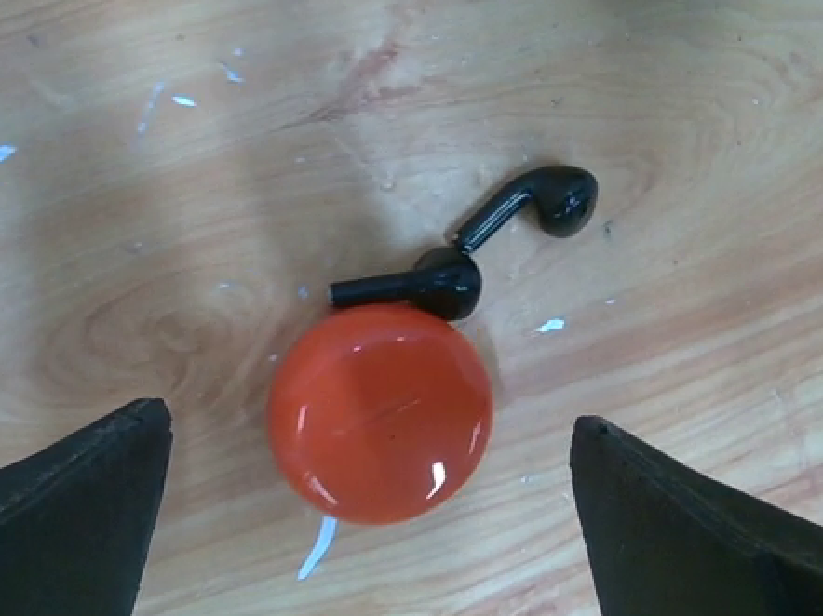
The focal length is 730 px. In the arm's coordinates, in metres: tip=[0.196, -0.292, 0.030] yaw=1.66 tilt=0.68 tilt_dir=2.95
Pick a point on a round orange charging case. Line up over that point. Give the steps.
Round orange charging case: pixel (380, 410)
Spot straight below the gripper: (365, 428)
Error right in the image ≈ 0.003 m
Error up in the image ≈ 0.004 m
Image right, in the arm's axes = (cos(yaw), sin(yaw)) = (cos(1.66), sin(1.66)) = (-0.089, 0.996)
Image up, in the arm's axes = (-sin(yaw), cos(yaw)) = (-0.996, -0.089)
Move = error right × image right + error up × image up = 0.003 × (-0.089, 0.996) + 0.004 × (-0.996, -0.089) = (-0.004, 0.003) m
Target = tip + move = (0.196, -0.292) + (-0.004, 0.003) = (0.192, -0.289) m
Length of the move = √((-0.004)² + 0.003²) = 0.005 m
Lined up before the move (within 0.02 m)? 0.005 < 0.02, so yes
